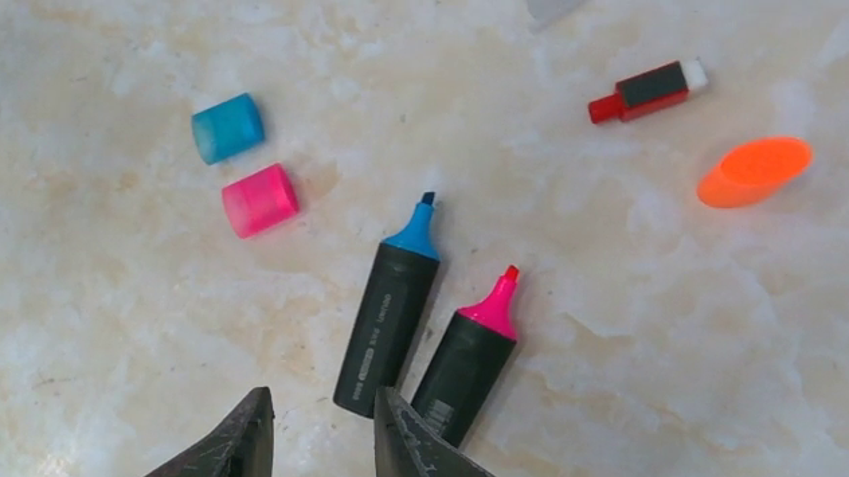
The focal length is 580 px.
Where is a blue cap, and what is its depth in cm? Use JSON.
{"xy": [227, 125], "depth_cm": 27.8}
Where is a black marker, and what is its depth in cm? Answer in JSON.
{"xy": [405, 266], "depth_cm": 24.2}
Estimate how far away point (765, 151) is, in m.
0.190
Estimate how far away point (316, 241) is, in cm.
27.4
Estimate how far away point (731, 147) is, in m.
0.219
